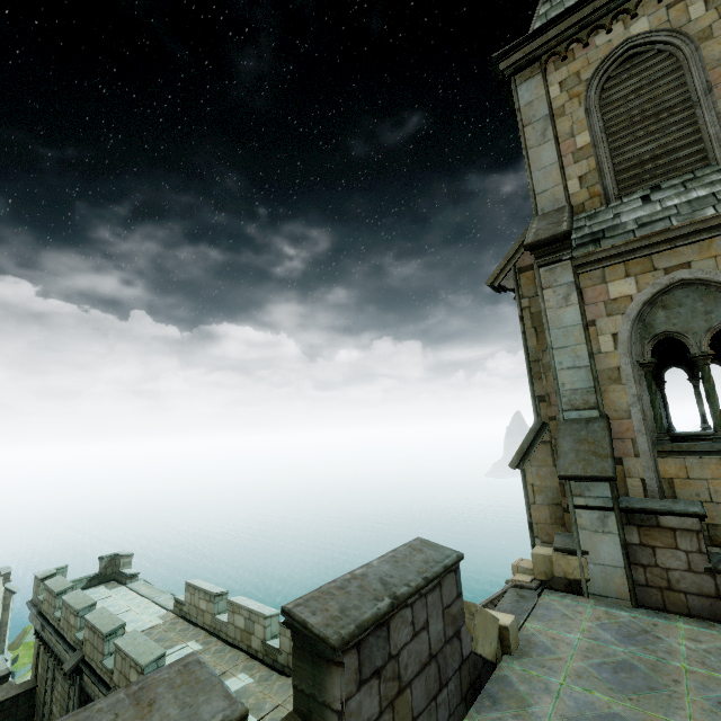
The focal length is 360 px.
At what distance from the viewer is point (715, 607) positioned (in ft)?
18.4

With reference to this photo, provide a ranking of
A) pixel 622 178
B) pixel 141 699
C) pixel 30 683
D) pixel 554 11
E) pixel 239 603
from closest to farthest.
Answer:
pixel 141 699 < pixel 622 178 < pixel 554 11 < pixel 239 603 < pixel 30 683

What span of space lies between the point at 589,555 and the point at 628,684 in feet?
8.11

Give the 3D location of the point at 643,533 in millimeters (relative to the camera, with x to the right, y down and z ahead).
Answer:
(4912, 2998, 6250)

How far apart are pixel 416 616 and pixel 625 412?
587 cm

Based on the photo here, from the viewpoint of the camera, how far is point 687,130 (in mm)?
7559

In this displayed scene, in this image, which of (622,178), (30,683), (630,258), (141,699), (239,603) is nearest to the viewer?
(141,699)

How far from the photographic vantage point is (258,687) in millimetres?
10625

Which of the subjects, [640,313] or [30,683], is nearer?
[640,313]

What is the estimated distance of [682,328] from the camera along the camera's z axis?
670cm

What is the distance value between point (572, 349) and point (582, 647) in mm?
5165

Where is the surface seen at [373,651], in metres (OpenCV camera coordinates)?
(0.11, 2.52, 3.12)

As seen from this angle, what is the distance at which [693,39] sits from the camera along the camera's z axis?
297 inches

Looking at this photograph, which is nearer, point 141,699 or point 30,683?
point 141,699

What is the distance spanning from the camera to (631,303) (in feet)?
23.3

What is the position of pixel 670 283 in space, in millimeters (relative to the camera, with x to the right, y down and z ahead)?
(5808, -1444, 6746)

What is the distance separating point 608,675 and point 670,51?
39.1 feet

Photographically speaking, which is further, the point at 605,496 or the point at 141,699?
the point at 605,496

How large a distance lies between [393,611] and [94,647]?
14.7m

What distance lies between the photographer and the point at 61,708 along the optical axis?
14.0 metres

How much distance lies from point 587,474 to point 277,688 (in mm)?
10671

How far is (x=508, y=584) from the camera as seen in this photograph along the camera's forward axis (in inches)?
301

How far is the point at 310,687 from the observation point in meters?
2.98
